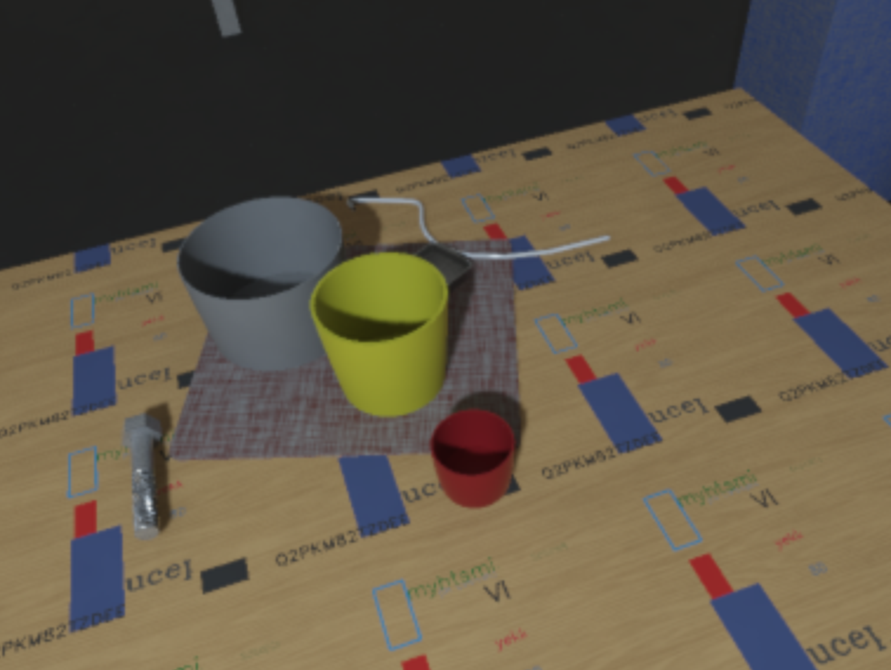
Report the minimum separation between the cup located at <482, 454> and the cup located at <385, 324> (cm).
4.5
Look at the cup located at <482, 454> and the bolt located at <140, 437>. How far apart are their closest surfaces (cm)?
18.8
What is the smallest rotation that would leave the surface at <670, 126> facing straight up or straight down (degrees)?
0
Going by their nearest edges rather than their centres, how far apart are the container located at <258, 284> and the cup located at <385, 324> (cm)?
0.8
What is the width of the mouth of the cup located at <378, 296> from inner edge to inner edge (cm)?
9.2
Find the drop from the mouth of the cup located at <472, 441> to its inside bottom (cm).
3.5
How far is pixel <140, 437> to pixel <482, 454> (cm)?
24.7
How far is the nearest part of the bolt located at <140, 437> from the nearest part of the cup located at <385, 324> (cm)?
13.5
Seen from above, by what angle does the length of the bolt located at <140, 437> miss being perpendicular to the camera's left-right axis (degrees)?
13
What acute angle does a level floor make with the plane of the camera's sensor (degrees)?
46
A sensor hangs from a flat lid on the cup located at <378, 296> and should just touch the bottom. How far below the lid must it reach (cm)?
7.6
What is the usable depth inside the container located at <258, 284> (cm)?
7.5
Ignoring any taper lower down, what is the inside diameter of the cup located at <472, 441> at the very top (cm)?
5.2
